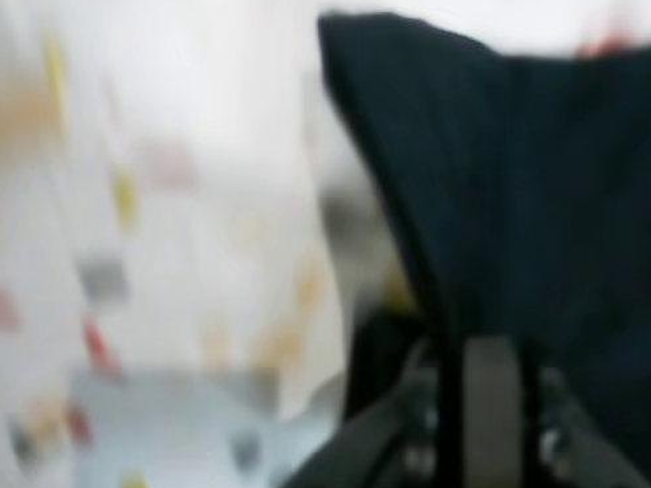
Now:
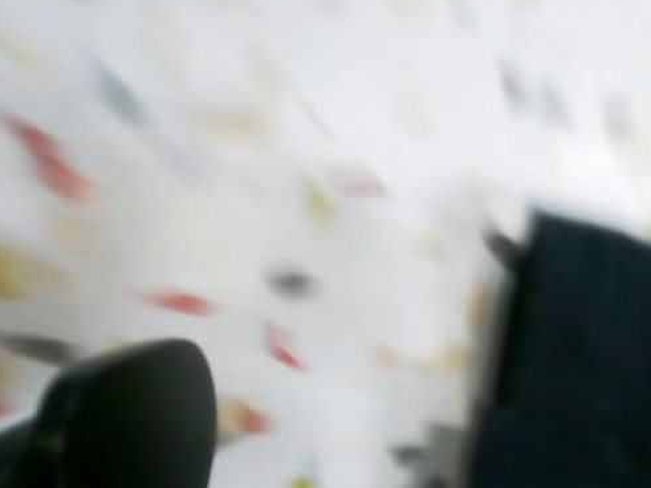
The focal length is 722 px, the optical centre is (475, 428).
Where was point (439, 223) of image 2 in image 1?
[238, 187]
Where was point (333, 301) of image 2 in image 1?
[129, 295]
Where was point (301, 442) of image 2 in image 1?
[123, 455]
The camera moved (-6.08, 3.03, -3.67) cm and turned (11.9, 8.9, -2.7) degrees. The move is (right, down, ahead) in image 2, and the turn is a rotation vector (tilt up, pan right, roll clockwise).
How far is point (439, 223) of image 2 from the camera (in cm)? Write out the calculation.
Match in image 1: (238, 187)
Lens distortion: small
Without the rotation = (238, 187) rotated by (-11.9, -8.9, 2.7) degrees = (130, 322)
Disparity in x = 130 - 439 = -309 px
Pixels from centre = 130 - 475 = -345 px
Depth = (focal length * move right - pixels from centre * move ahead) / disparity = (722 * (-6.08) - (-345) * (-3.67)) / (-309) = (-4389.76 - 1266.15) / (-309) = -5655.91 / (-309) = 18.3 cm
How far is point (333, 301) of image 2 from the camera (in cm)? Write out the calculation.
Match in image 1: (129, 295)
Lens distortion: small
Without the rotation = (129, 295) rotated by (-11.9, -8.9, 2.7) degrees = (-9, 422)
Disparity in x = -9 - 333 = -342 px
Pixels from centre = -9 - 475 = -484 px
Depth = (focal length * move right - pixels from centre * move ahead) / disparity = (722 * (-6.08) - (-484) * (-3.67)) / (-342) = (-4389.76 - 1776.28) / (-342) = -6166.04 / (-342) = 18.0 cm
